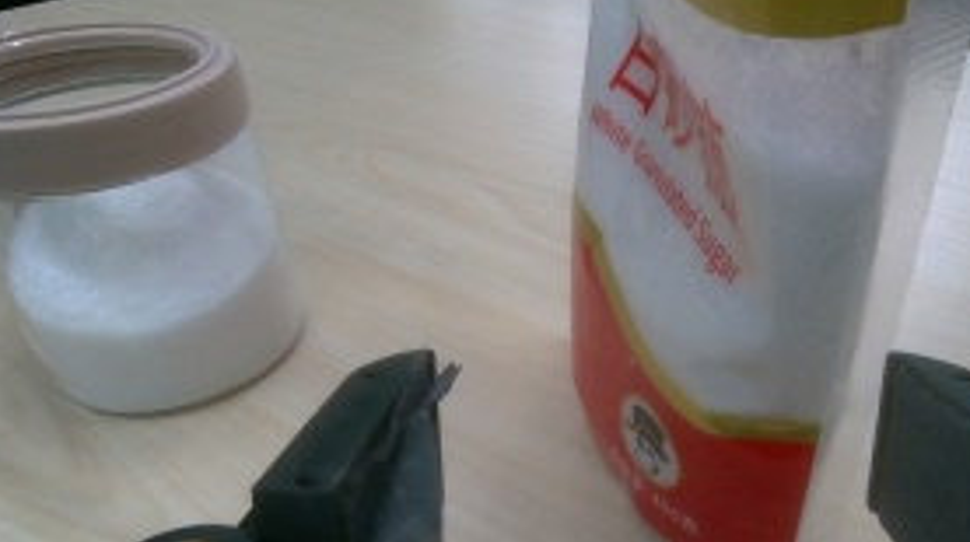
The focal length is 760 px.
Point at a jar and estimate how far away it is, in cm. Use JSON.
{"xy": [75, 127], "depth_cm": 17.1}
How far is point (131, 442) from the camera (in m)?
0.223
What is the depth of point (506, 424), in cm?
22.9
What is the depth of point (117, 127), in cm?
17.5
